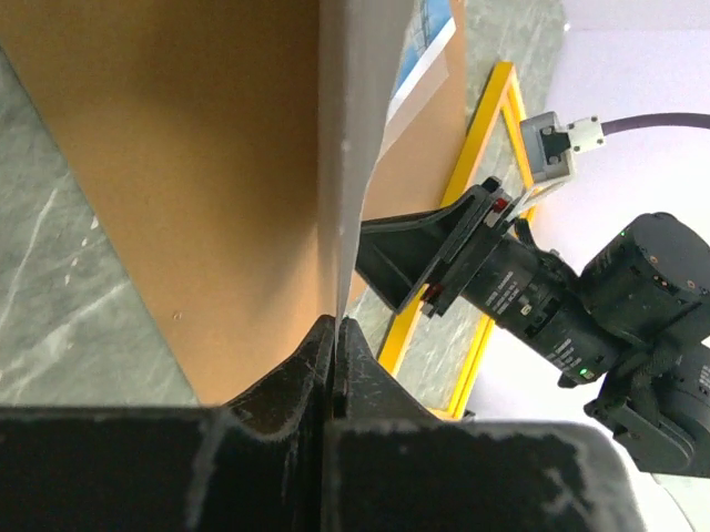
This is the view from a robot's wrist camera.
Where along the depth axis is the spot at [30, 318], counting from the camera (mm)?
222 mm
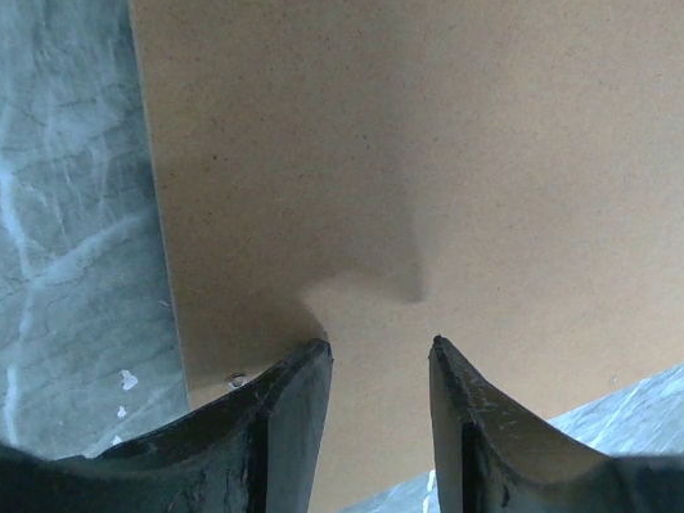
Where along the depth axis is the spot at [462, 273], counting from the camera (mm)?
163 mm
